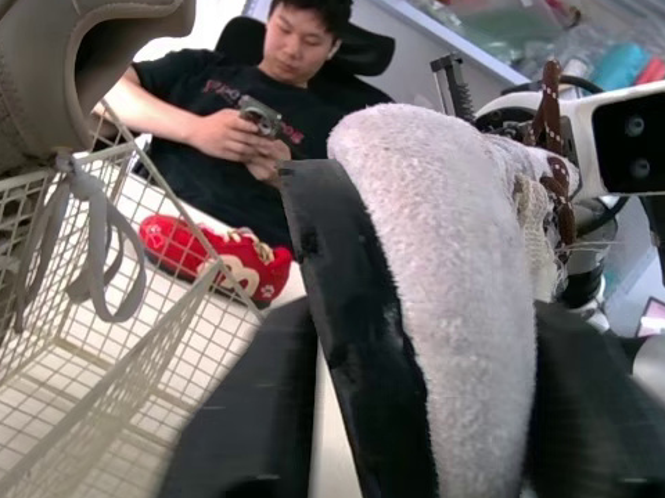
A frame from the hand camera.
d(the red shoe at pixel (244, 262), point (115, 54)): 36 centimetres
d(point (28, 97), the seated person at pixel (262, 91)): 105 centimetres
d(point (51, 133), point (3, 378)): 22 centimetres
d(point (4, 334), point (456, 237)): 29 centimetres
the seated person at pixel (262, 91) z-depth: 121 centimetres
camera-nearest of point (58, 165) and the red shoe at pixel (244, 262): Point (58, 165)
